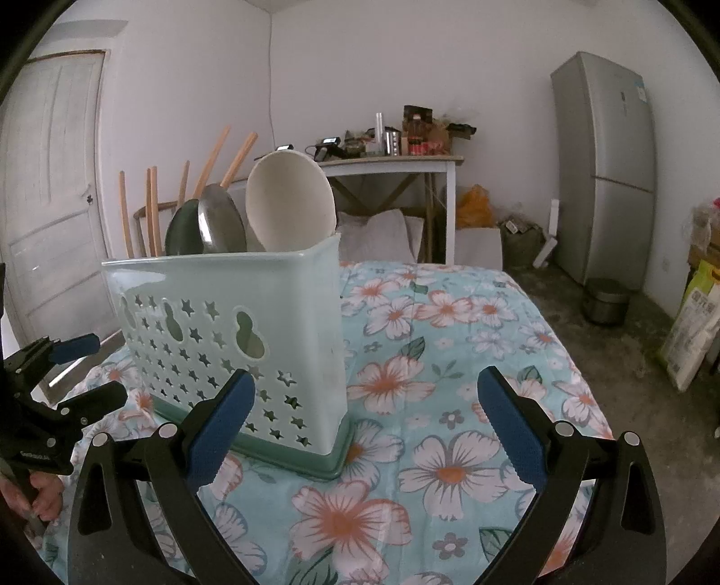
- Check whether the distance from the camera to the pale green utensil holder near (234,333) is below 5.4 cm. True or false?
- false
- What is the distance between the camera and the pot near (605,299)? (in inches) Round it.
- about 40 in
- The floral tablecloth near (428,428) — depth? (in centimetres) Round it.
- about 17 cm
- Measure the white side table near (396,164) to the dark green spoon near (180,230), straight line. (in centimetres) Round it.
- about 95 cm
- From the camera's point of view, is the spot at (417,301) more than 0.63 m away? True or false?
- false
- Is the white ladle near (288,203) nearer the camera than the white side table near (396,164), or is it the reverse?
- the white ladle
